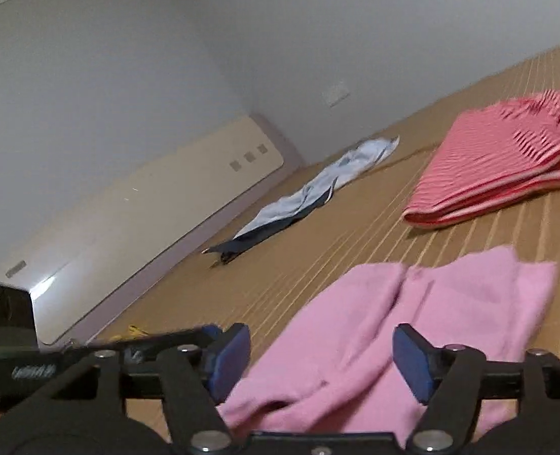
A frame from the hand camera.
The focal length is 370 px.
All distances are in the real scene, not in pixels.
how far apart point (70, 166) and point (127, 91)
Answer in a sentence.

It comes to 0.57 metres.

Work out how far point (70, 166) is from the camera's viewpoint. Tell me briefly.

Somewhere near 1.68 metres.

Point (127, 91) closer than 3 metres to the lens?

yes

Work out which of point (306, 85) and point (556, 52) is closer to the camera. Answer in a sentence.

Point (556, 52) is the nearer one.

Range to point (87, 406)? Answer in a sentence.

The depth is 0.06 metres.

Point (187, 421) — depth? Answer in a sentence.

Point (187, 421) sits about 0.06 metres away.

What depth would a depth sensor at the camera report for point (152, 168)? Answer in a sentence.

The depth is 1.90 metres.

